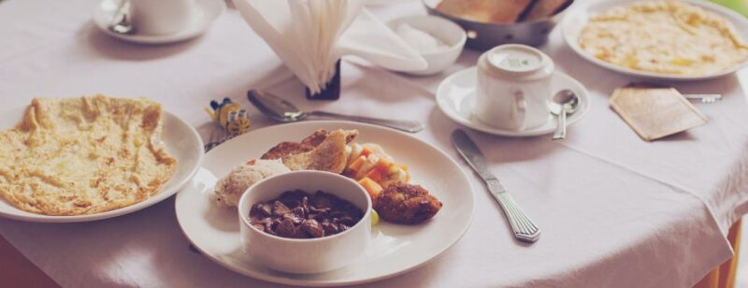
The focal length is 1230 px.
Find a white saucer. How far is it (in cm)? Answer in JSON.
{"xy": [465, 102], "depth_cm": 130.1}
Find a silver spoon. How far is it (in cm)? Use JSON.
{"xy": [295, 114], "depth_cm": 126.0}
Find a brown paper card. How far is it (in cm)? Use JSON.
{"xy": [655, 110], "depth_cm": 127.6}
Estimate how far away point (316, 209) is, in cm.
103.6
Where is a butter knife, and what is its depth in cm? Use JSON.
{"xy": [496, 188], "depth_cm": 114.6}
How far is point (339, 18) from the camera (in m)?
1.250
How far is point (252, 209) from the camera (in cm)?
104.5
